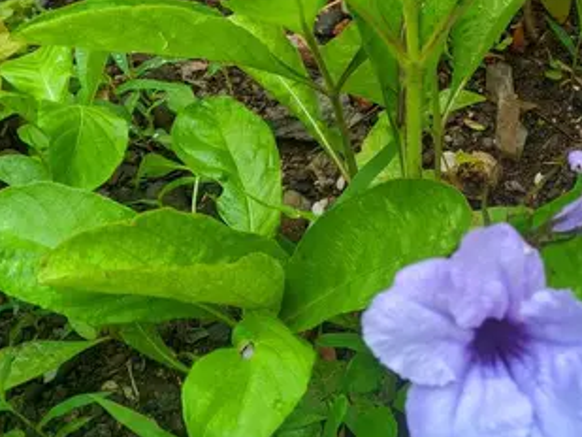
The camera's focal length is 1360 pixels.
Q1. Depth estimate for the purple flower at (494, 364), please.
A1. 26.9 centimetres.

Q2. Checking: how far is the large green leaf at (153, 31) from my camera right now?
A2. 31.8 centimetres.

